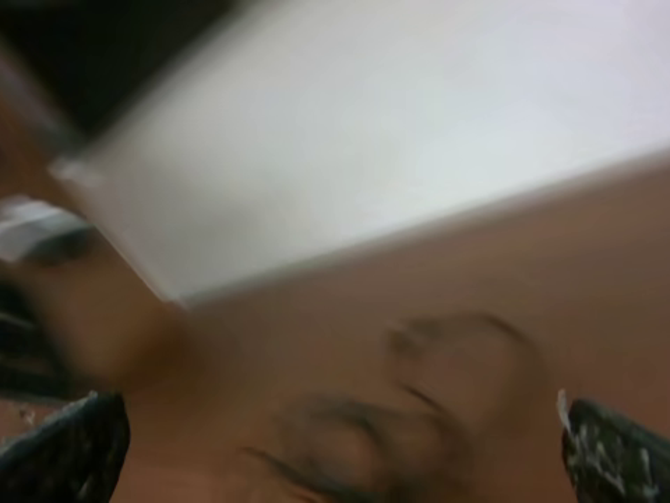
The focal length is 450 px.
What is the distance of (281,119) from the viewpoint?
2.305 feet

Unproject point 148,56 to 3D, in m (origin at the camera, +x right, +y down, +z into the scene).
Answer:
(-0.311, -0.326, 0.764)

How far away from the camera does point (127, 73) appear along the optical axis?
2.639 feet

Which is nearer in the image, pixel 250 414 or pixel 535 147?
pixel 250 414

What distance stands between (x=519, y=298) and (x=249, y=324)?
43.4 cm

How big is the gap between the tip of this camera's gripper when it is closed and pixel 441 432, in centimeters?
27.1

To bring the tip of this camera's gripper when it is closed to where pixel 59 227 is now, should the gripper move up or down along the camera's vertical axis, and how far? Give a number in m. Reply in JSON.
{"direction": "up", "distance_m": 0.052}

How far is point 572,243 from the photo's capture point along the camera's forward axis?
442 millimetres

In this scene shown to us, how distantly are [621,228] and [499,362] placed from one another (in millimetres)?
188

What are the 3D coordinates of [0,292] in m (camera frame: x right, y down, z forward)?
(-0.194, 0.024, 0.267)

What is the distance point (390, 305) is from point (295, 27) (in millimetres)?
392

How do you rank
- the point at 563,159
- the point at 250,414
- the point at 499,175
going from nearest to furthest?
the point at 250,414, the point at 563,159, the point at 499,175

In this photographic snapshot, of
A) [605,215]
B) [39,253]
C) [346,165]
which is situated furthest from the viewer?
[346,165]

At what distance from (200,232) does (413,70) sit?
1.821ft

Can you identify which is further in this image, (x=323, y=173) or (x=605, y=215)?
(x=323, y=173)

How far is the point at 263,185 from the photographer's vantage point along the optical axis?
2.598ft

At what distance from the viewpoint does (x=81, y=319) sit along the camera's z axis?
97.8cm

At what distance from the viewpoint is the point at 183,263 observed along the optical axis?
1.02m

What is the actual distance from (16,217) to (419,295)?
38.1cm

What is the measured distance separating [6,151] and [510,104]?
973 mm

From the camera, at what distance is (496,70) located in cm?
53.3

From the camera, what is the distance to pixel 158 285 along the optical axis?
1.10 metres

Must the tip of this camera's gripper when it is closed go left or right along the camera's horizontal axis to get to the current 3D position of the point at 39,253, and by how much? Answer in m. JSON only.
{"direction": "left", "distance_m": 0.209}

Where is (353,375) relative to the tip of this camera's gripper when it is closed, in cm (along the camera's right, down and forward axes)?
(1.6, 9.0, 36.1)

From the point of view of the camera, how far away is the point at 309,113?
2.216 ft

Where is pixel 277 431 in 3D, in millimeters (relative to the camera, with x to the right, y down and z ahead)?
(-56, 176, 445)

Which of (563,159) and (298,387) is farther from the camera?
(563,159)
